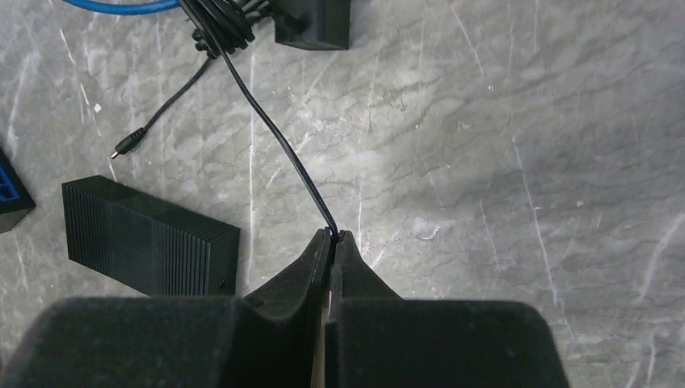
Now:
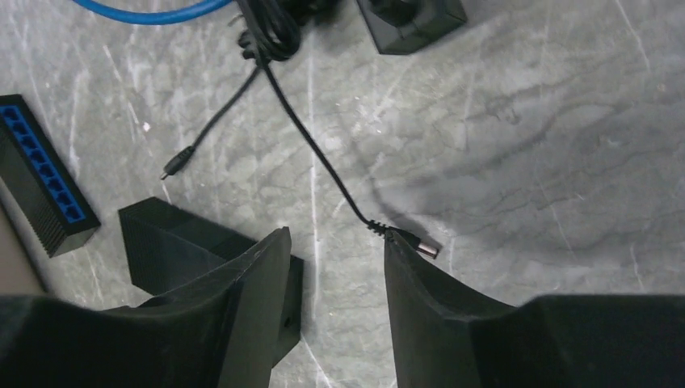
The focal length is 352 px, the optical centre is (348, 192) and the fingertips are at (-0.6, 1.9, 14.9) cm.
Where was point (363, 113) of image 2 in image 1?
[293, 100]
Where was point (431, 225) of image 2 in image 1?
[345, 191]
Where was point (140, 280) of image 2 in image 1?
[78, 254]
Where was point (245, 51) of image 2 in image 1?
[199, 43]
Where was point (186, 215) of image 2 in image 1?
[131, 191]
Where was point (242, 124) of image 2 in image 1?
[191, 107]
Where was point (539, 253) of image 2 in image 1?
[421, 211]
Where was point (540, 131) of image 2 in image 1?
[420, 116]
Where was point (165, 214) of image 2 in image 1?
[111, 189]
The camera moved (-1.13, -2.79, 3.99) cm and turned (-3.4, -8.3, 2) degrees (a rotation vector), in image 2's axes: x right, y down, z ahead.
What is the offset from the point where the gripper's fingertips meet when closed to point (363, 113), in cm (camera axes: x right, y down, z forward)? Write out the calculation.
Match in image 1: (293, 100)
Lens distortion: small
Without the rotation = (293, 100) rotated by (3.4, 8.3, -2) degrees = (340, 80)
Disparity in y = 80 - 113 = -33 px
Pixels from centre = 80 - 192 = -112 px
Depth = (focal length × move down - pixels from centre × move ahead) / disparity = (352 × (-2.79) - (-112) × 3.99) / (-33) = (-982.08 - (-446.88)) / (-33) = -535.2 / (-33) = 16.2 cm
Right of the camera = (x - centre x) × depth / focal length = (363 - 348) × 16.2 / 352 = 0.7 cm
Down from the camera = (y - centre y) × depth / focal length = (113 - 192) × 16.2 / 352 = -3.6 cm
Offset = (right, down, depth) - fingertips = (0.7, -3.6, 16.2) - (-0.6, 1.9, 14.9) = (1.3, -5.5, 1.3) cm
Is that point where the fingertips would close? no
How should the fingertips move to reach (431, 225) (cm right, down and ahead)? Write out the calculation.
Match in image 1: (345, 191)
Lens distortion: small
Without the rotation = (345, 191) rotated by (3.4, 8.3, -2) degrees = (396, 169)
Disparity in y = 169 - 225 = -56 px
Pixels from centre = 169 - 192 = -23 px
Depth = (focal length × move down - pixels from centre × move ahead) / disparity = (352 × (-2.79) - (-23) × 3.99) / (-56) = (-982.08 - (-91.77)) / (-56) = -890.31 / (-56) = 15.9 cm
Right of the camera = (x - centre x) × depth / focal length = (431 - 348) × 15.9 / 352 = 3.7 cm
Down from the camera = (y - centre y) × depth / focal length = (225 - 192) × 15.9 / 352 = 1.5 cm
Offset = (right, down, depth) - fingertips = (3.7, 1.5, 15.9) - (-0.6, 1.9, 14.9) = (4.3, -0.4, 1.0) cm
Is that point where the fingertips would close? maybe
